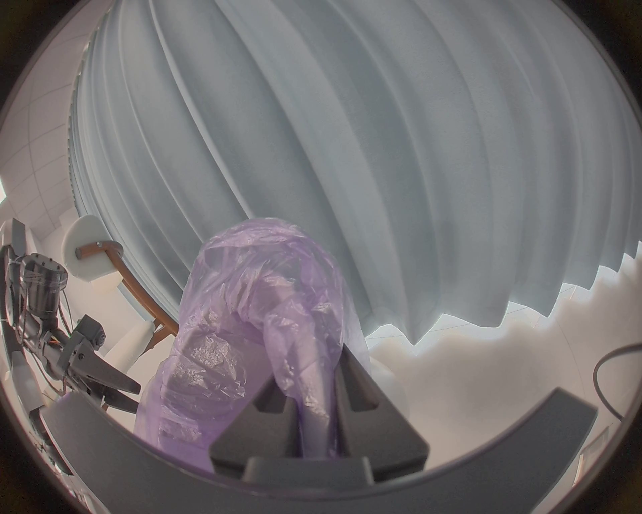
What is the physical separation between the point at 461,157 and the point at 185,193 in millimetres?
557

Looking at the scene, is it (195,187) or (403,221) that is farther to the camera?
(195,187)

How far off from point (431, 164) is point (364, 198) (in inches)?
5.29

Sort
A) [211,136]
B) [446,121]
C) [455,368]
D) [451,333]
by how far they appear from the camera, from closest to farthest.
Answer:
1. [446,121]
2. [211,136]
3. [455,368]
4. [451,333]

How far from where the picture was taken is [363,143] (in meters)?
0.190

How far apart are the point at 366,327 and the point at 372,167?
1.418 feet

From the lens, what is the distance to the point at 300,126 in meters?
0.264

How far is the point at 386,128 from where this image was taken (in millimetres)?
201

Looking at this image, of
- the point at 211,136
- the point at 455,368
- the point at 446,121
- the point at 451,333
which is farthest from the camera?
the point at 451,333

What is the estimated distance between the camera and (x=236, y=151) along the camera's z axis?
25.8 cm

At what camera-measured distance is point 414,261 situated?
280 mm

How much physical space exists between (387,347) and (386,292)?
0.621 ft

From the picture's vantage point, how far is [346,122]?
0.580 feet

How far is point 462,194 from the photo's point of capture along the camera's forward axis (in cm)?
22.8

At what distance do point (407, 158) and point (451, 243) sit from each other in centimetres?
19.6

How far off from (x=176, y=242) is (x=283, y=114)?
1.556 ft

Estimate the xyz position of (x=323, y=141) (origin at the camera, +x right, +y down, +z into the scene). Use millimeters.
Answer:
(6, -191, 252)

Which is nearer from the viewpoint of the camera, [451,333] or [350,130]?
[350,130]

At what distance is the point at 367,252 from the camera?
14.44 inches

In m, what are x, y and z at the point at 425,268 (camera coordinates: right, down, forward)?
(0.202, 0.021, 0.301)

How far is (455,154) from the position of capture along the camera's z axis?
0.651ft

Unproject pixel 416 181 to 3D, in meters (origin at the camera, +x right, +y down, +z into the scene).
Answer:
(0.154, -0.122, 0.242)

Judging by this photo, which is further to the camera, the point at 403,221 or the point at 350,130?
the point at 403,221
